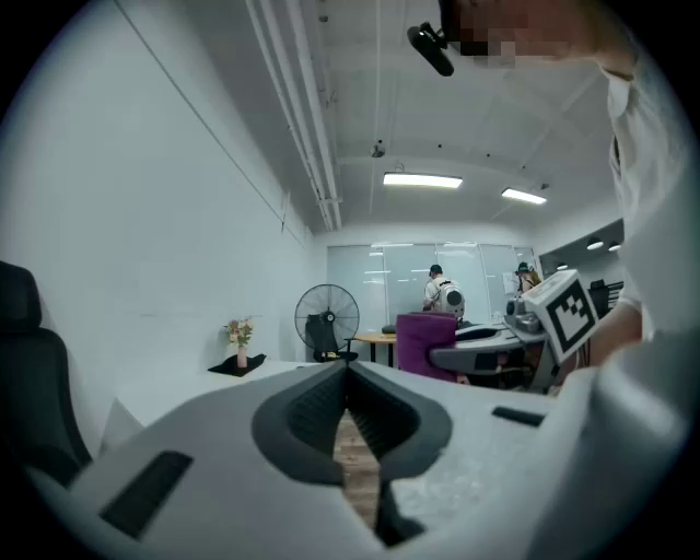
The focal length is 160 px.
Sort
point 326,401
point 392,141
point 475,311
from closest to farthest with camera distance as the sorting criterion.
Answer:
point 326,401 < point 392,141 < point 475,311

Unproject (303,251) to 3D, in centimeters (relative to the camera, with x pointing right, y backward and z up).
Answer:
(-76.7, -264.1, 49.0)

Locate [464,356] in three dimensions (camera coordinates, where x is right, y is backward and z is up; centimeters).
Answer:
(11.2, -13.5, -7.4)

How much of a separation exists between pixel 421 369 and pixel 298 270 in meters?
2.366

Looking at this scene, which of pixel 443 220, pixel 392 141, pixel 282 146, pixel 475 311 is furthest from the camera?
pixel 443 220

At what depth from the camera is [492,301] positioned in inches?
118.48

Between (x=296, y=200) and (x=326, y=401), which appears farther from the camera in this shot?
(x=296, y=200)

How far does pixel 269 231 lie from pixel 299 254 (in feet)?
2.971

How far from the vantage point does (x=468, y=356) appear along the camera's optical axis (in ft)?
0.437

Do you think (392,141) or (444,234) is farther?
(444,234)

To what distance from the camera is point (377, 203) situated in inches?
132.15

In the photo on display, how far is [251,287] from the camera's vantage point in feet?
4.029

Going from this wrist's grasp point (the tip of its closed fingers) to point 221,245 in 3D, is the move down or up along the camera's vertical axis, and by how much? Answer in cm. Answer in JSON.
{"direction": "up", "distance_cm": 28.1}

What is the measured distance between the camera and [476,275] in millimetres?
3115

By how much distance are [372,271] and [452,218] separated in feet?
7.584

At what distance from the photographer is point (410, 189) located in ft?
10.332

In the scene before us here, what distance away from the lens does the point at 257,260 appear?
52.75 inches

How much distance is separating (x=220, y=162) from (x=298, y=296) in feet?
6.059

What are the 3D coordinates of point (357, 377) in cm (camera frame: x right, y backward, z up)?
(0.4, -9.3, -6.0)

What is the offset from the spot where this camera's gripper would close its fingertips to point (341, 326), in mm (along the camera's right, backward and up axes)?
(-108, -1835, -500)

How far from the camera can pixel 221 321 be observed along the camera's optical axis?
87.8cm

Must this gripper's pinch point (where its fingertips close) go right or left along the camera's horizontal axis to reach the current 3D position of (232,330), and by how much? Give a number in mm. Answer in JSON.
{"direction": "left", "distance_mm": 659}

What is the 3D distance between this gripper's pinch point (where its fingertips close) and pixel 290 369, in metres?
1.001

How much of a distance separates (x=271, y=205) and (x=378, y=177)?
2.147 m

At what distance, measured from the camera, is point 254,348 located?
1.194m

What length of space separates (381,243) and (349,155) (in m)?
1.695
